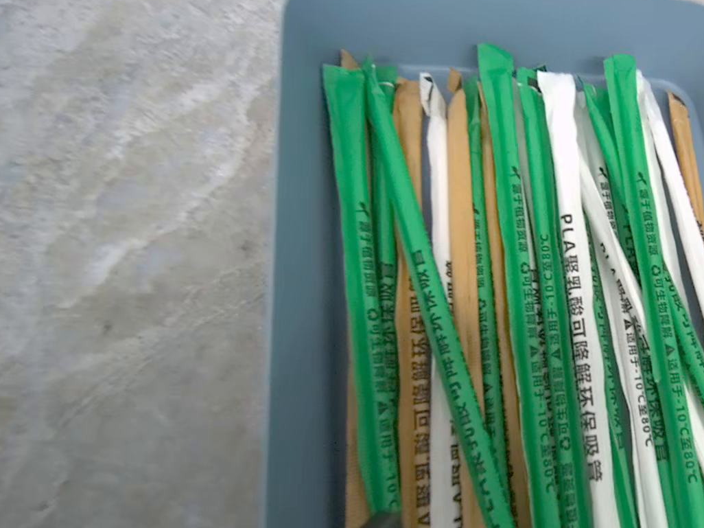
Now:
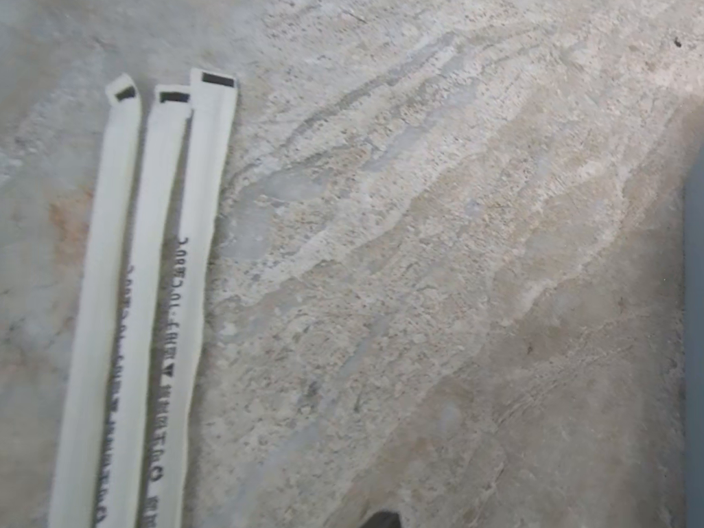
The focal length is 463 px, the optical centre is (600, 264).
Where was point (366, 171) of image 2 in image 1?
out of view
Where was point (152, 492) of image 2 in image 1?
out of view
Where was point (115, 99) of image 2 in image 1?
out of view
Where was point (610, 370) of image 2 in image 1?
[230, 329]
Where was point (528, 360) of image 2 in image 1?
[103, 342]
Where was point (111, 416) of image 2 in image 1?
out of view
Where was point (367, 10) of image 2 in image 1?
out of view
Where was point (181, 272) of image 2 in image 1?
out of view
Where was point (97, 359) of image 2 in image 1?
out of view
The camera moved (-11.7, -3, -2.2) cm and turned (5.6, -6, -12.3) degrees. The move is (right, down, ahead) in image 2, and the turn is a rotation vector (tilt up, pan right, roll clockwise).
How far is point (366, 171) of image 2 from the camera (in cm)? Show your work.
Same point in image 1: out of view, so can't triangulate
Depth by eye ≈ 19.4 cm
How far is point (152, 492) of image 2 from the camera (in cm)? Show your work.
Same point in image 1: out of view, so can't triangulate
Depth by eye ≈ 13.9 cm
